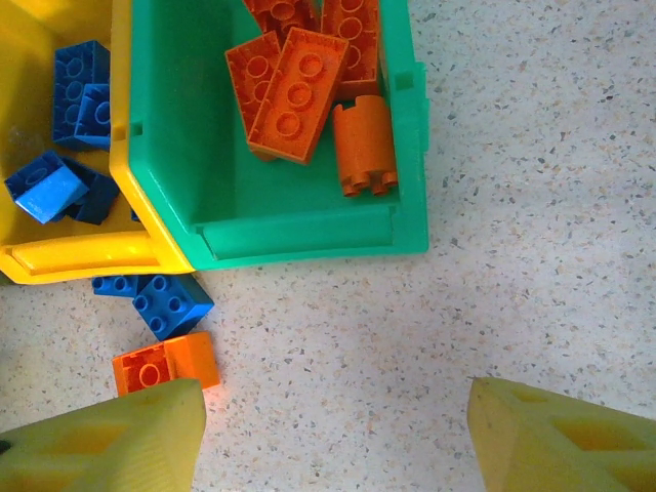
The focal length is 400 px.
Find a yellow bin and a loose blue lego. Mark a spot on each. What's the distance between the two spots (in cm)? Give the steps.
Yellow bin: at (72, 257), depth ≈ 22.0 cm
Loose blue lego: at (165, 299), depth ≈ 22.6 cm
Difference in the image plane ≈ 5.6 cm
Depth difference = 22.6 - 22.0 = 0.6 cm
Distance = √(difference in the image plane² + depth difference²) = √(5.6² + 0.6²) = 5.6 cm
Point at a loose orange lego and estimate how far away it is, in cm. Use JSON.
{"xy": [165, 363], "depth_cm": 22.1}
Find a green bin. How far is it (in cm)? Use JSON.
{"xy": [309, 241], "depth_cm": 18.8}
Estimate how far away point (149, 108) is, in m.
0.170
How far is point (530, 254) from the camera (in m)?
0.197
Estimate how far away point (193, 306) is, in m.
0.221
